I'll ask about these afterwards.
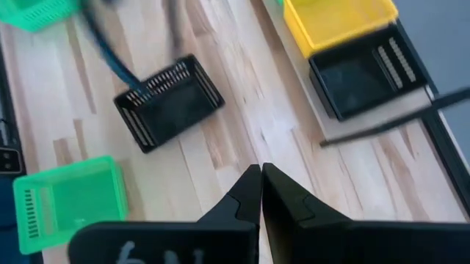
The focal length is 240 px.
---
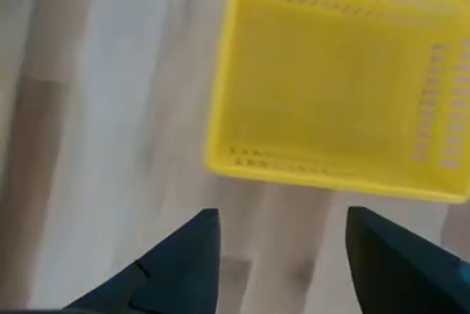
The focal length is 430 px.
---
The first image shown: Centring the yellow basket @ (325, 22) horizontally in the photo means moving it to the left.
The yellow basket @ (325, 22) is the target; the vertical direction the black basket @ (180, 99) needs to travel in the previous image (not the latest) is up.
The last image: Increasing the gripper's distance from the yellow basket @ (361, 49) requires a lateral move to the left.
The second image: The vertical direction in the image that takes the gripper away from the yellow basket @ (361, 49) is down.
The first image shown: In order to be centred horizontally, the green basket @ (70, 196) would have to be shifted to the right.
